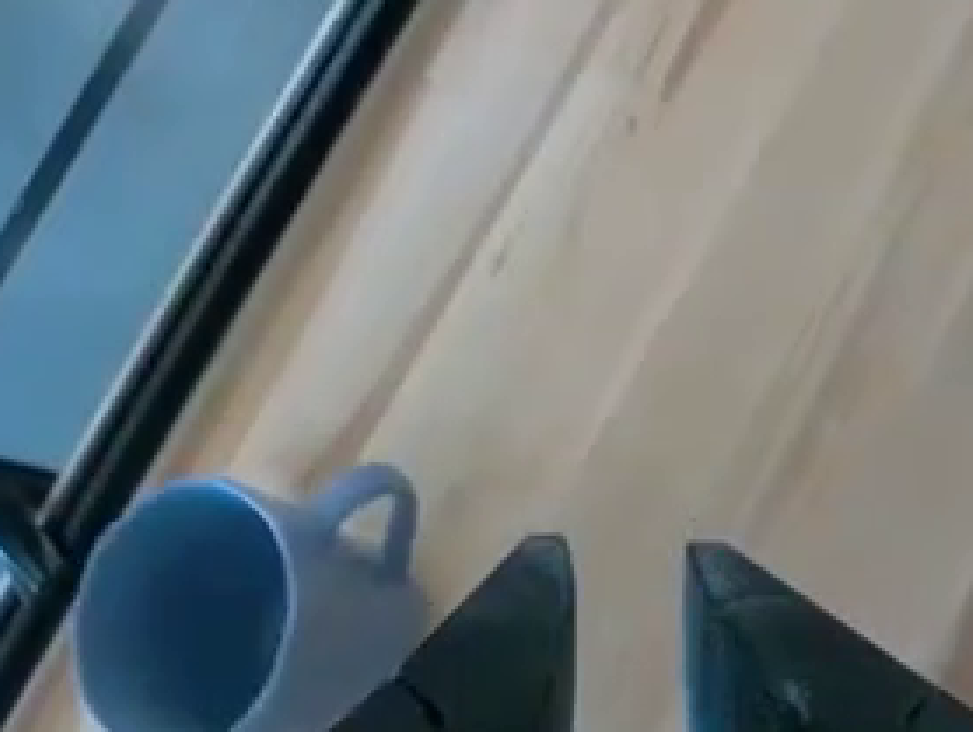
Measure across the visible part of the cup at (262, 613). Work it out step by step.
True span: about 11.8 cm
Edge pixels: (73, 635), (421, 596)
Span in the image = sqrt((421 - 73)^2 + (635 - 596)^2) = 350 px
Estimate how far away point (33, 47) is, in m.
2.13
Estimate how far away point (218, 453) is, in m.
0.48
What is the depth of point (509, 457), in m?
0.43
